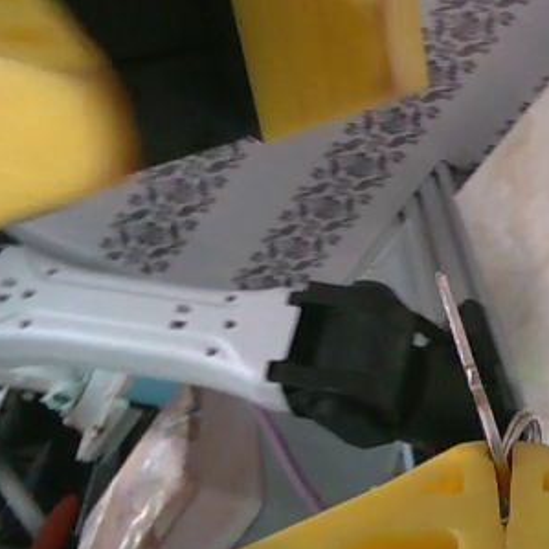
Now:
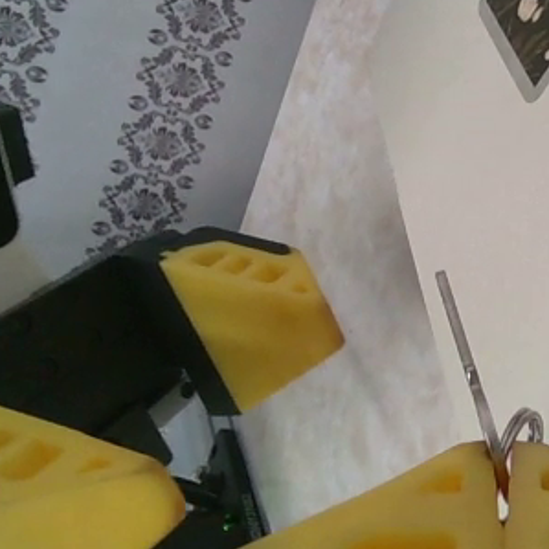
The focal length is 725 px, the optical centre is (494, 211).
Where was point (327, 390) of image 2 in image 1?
out of view
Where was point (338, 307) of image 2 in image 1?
out of view
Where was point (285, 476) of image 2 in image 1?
out of view
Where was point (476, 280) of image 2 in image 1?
out of view
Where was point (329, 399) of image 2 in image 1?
out of view
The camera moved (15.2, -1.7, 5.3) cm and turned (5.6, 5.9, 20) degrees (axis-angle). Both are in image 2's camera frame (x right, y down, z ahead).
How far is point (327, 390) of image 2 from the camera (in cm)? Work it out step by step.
In image 1: out of view, so can't triangulate
Estimated depth ≈ 39.2 cm
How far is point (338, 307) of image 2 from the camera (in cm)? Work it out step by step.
In image 1: out of view, so can't triangulate
Estimated depth ≈ 40.6 cm
